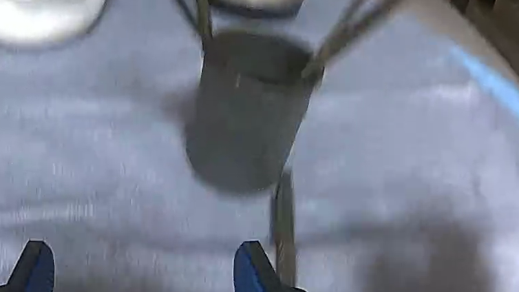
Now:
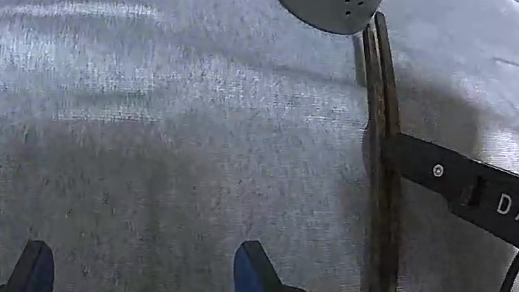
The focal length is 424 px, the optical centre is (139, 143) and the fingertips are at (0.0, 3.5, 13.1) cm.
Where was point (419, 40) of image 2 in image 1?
[330, 178]
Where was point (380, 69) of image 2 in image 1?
[283, 227]
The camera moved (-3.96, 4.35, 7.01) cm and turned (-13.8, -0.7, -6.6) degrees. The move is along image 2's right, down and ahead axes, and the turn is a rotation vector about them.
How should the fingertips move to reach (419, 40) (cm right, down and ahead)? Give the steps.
In image 1: (330, 178)
Lens distortion: too large to triangulate
Depth ≈ 25.1 cm
Right of the camera ≈ 20.2 cm
Down from the camera ≈ -7.5 cm
Offset = (right, down, depth) - fingertips = (20.2, -7.5, 25.1) - (0.0, 3.5, 13.1) = (20.2, -11.0, 12.0) cm
Would the fingertips close on that exact spot? no
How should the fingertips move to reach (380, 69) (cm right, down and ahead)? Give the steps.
In image 1: (283, 227)
Lens distortion: too large to triangulate
Depth ≈ 21.1 cm
Right of the camera ≈ 13.7 cm
Down from the camera ≈ -4.2 cm
Offset = (right, down, depth) - fingertips = (13.7, -4.2, 21.1) - (0.0, 3.5, 13.1) = (13.7, -7.7, 8.0) cm
Would the fingertips close on that exact spot? no
